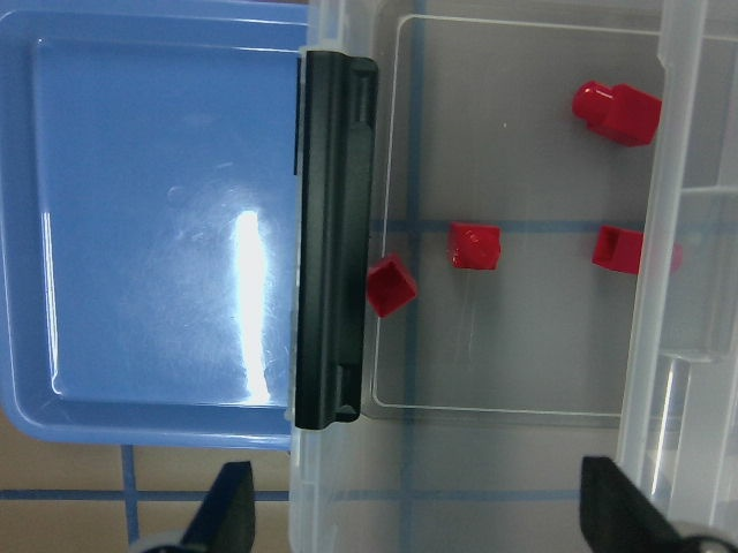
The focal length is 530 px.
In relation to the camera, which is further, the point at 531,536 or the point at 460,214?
the point at 531,536

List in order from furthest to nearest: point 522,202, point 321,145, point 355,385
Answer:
point 522,202 > point 355,385 > point 321,145

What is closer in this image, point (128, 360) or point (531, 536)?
point (128, 360)

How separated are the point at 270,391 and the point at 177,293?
10.9cm

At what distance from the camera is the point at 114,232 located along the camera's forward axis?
41.6 centimetres

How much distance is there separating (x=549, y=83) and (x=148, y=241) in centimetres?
32.9

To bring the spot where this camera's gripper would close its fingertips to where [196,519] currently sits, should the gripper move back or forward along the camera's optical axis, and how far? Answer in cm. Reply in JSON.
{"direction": "back", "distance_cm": 4.4}

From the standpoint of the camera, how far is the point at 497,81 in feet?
1.305

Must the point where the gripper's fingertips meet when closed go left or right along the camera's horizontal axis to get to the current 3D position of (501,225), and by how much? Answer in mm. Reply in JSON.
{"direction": "right", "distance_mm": 88}

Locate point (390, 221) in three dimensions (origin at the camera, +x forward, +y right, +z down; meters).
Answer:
(0.416, 0.014, -0.044)

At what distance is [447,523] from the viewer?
464mm

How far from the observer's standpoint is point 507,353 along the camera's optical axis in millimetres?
436

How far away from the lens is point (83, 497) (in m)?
0.460

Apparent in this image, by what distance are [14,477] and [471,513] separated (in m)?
0.393

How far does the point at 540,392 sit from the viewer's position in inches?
17.43

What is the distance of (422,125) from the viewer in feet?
1.322

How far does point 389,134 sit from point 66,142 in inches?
9.59

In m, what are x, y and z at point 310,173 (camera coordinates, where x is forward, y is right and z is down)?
(0.237, -0.027, -0.047)

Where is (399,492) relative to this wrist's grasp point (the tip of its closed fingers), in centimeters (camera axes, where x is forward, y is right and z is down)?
(29.7, 1.1, 12.6)

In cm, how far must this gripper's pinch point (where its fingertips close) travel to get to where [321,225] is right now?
12.1

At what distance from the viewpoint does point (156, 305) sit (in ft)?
1.402

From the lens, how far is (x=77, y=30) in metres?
0.379

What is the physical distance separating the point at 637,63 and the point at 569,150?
78mm

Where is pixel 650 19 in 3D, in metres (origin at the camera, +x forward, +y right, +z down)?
(0.390, 0.204, -0.191)

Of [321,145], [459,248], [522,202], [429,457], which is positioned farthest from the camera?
[429,457]

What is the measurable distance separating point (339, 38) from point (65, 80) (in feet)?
0.888
